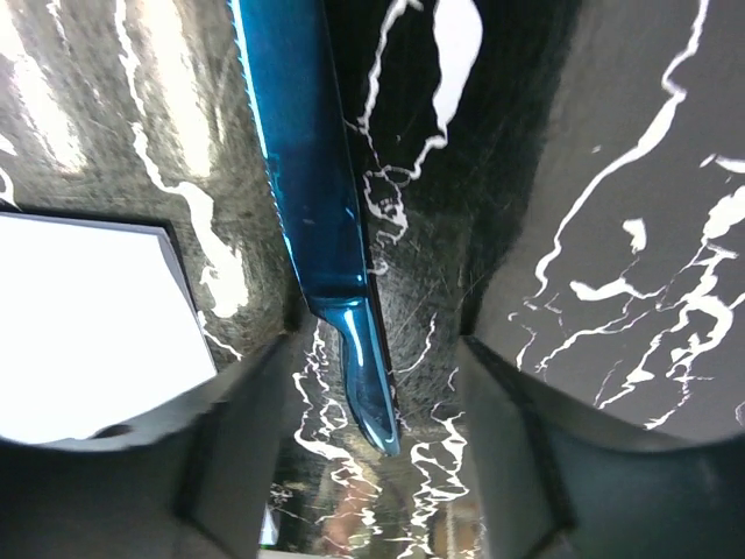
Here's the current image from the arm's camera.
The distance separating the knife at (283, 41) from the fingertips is 4 inches.
